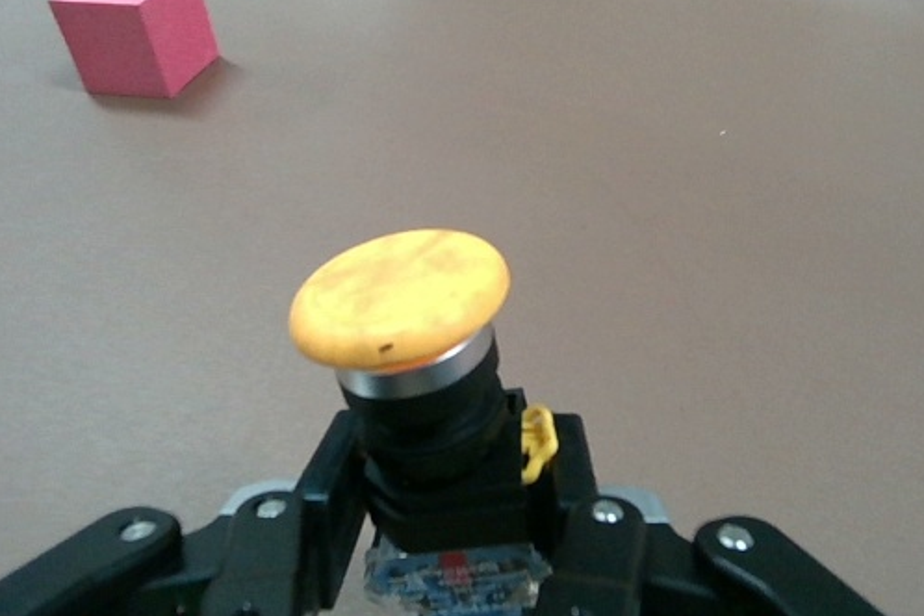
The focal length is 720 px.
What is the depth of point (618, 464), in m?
0.227
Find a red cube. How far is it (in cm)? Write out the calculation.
Location: (136, 26)
Endpoints: (75, 60), (204, 4)
Size in pixels = sqrt((204 - 75)^2 + (60 - 4)^2) = 141 px
True size: about 8.1 cm
Depth = focal length * true size / size in pixels = 720 * 8.1 / 141 = 41.4 cm
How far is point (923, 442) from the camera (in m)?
0.229
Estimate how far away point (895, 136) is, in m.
0.368
